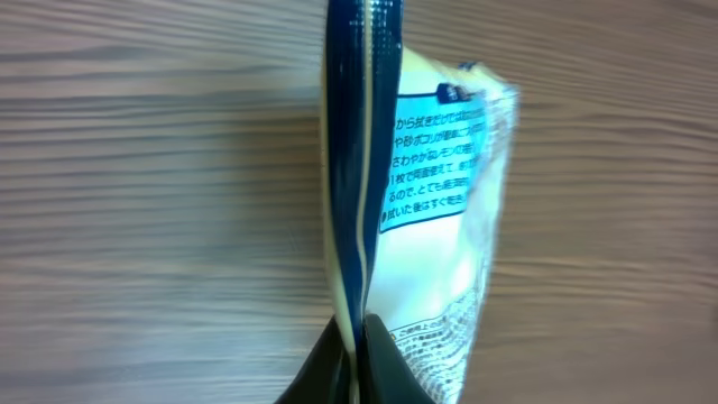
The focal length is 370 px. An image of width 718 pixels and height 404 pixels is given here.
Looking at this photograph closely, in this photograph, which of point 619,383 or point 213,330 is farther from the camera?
point 619,383

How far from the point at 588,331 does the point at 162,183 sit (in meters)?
0.36

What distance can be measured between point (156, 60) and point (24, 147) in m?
0.08

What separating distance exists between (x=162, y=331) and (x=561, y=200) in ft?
0.97

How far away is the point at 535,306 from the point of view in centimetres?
29.7

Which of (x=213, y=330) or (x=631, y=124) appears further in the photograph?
(x=631, y=124)

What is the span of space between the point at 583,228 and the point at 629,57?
13.0 centimetres

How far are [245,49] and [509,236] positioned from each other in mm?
222

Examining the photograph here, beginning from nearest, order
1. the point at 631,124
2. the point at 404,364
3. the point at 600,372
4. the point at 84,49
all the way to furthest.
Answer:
the point at 404,364, the point at 84,49, the point at 631,124, the point at 600,372

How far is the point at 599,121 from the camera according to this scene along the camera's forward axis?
0.27m

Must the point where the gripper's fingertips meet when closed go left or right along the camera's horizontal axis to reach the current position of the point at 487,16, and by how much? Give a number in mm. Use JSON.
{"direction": "right", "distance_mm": 84}

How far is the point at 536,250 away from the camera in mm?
283

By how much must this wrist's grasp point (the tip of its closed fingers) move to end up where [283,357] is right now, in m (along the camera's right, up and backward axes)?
(-0.051, -0.076, -0.161)

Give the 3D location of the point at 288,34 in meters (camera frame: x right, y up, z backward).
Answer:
(-0.038, 0.095, -0.206)

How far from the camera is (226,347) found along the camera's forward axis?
24.3 centimetres

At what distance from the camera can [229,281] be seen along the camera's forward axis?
23.3cm

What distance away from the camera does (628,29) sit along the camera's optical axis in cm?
25.6

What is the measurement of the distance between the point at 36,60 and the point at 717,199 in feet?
1.64

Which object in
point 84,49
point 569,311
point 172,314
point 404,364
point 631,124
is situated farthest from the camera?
point 569,311

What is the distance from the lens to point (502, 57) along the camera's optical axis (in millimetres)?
239

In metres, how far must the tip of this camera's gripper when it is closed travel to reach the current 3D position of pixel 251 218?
0.15

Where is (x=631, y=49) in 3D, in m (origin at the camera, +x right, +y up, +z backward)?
(0.199, 0.109, -0.260)

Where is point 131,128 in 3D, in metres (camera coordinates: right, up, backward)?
(-0.124, 0.040, -0.199)

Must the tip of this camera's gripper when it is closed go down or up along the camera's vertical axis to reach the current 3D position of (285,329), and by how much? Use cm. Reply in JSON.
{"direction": "down", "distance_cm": 5.4}

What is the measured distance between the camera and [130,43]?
0.19 metres

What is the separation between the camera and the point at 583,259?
297 mm

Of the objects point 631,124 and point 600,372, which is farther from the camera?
point 600,372
